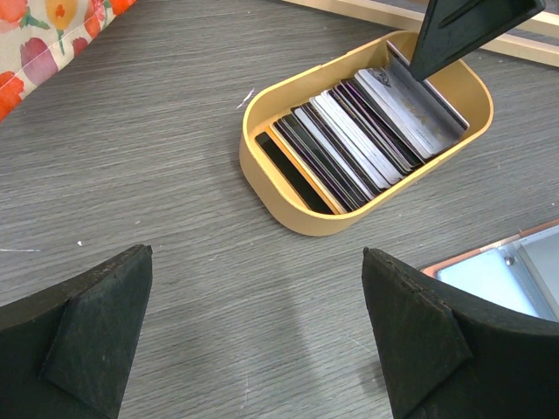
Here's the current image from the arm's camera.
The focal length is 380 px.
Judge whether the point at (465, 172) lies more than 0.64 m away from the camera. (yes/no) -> No.
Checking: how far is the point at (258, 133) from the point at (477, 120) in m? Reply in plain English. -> It comes to 0.165 m.
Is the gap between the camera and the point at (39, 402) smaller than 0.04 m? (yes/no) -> No.
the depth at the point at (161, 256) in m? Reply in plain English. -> Approximately 0.234 m.
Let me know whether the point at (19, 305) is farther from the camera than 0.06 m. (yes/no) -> Yes.
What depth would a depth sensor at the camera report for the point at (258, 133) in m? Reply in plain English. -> It's roughly 0.271 m from the lens.
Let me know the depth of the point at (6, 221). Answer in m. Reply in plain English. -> Roughly 0.224 m from the viewpoint.
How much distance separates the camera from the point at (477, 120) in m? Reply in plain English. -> It's 0.290 m away.
